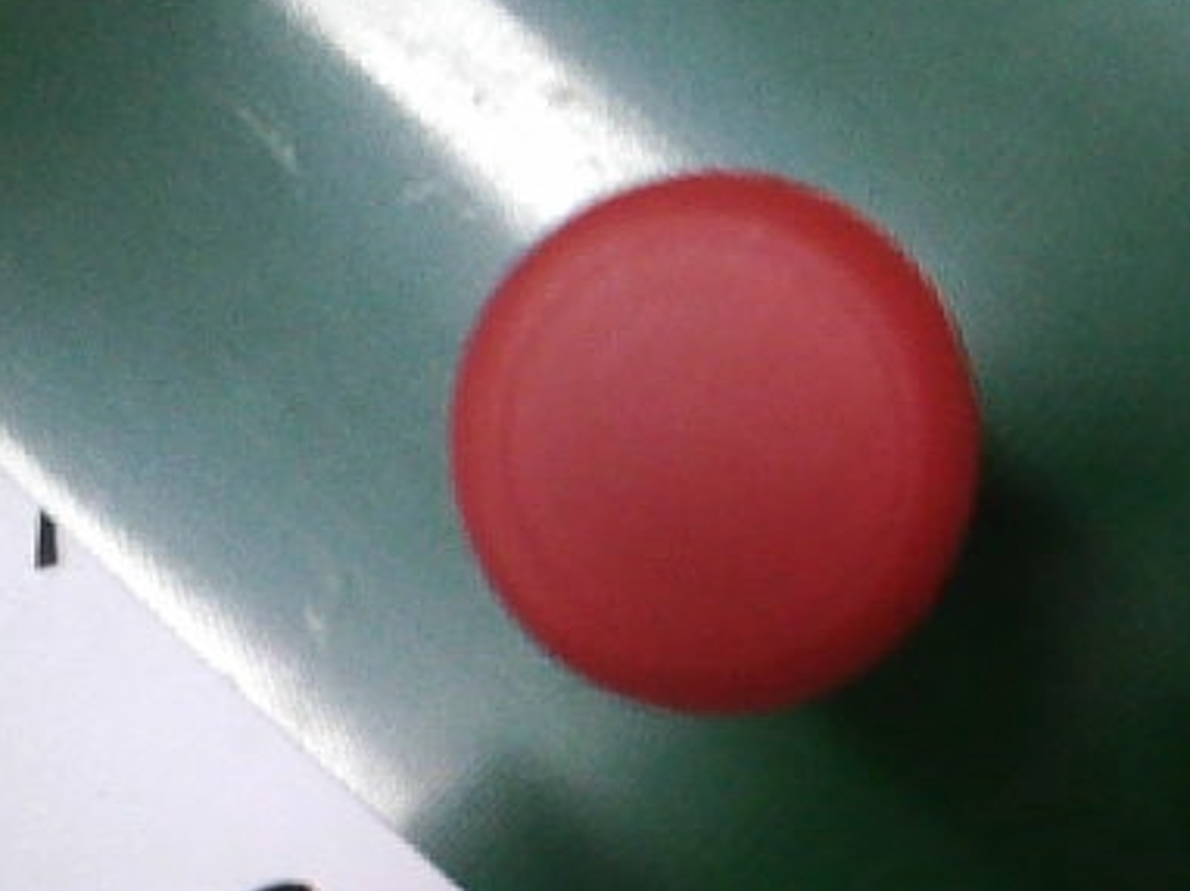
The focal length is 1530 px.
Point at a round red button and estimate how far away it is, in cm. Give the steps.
Position in the image: (718, 409)
Endpoints: (598, 206), (836, 682)
Apparent size = √((836 - 598)² + (682 - 206)²) = 532 px
Actual size ≈ 3.4 cm
Depth = focal length × actual size / apparent size = 1530 × 3.4 / 532 = 9.8 cm
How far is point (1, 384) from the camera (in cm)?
18.5
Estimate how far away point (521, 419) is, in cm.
9.6
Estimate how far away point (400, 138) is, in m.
0.181
